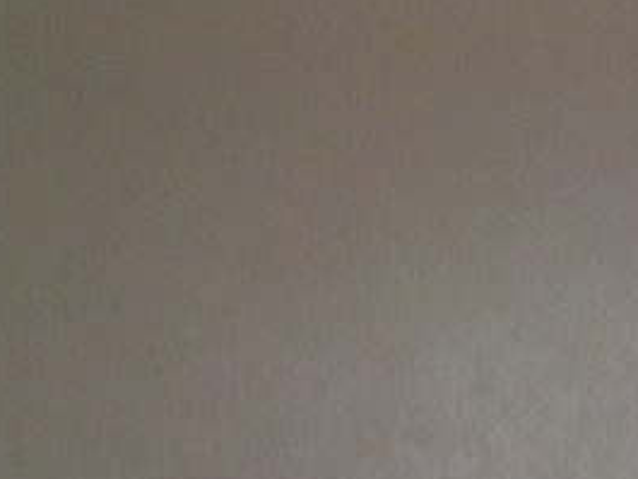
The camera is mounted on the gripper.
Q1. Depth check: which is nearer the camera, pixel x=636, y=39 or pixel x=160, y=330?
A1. Pixel x=160, y=330

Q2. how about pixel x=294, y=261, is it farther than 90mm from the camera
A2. Yes

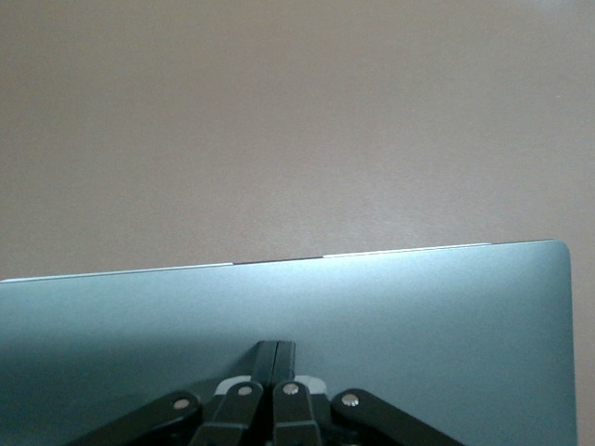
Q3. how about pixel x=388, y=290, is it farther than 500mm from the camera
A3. No

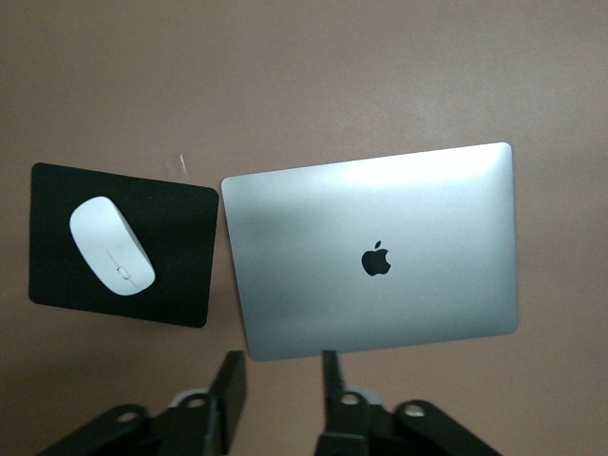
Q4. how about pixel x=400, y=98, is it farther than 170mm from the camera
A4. Yes

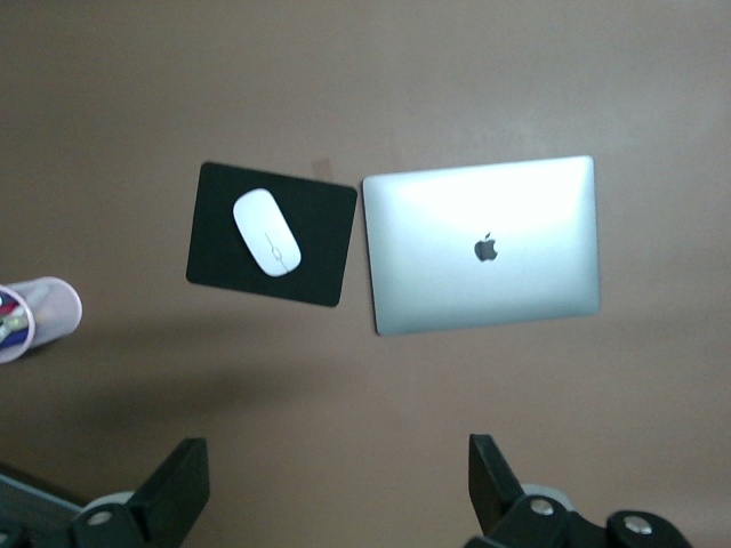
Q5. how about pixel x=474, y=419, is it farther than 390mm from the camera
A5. Yes

